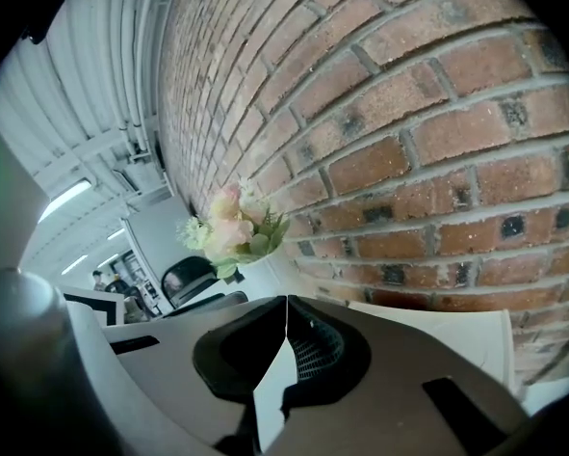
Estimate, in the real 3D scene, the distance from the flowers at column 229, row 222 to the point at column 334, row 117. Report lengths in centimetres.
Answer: 18.7 cm
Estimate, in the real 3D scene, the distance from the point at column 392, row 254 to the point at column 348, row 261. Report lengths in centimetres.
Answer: 8.3 cm
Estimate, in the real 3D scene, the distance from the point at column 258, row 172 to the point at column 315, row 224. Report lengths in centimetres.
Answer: 17.4 cm
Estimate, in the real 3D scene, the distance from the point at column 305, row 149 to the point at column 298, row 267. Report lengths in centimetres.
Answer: 28.8 cm
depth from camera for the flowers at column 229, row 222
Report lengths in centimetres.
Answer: 16.7 cm
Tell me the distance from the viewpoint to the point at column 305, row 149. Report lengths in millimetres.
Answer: 208 mm
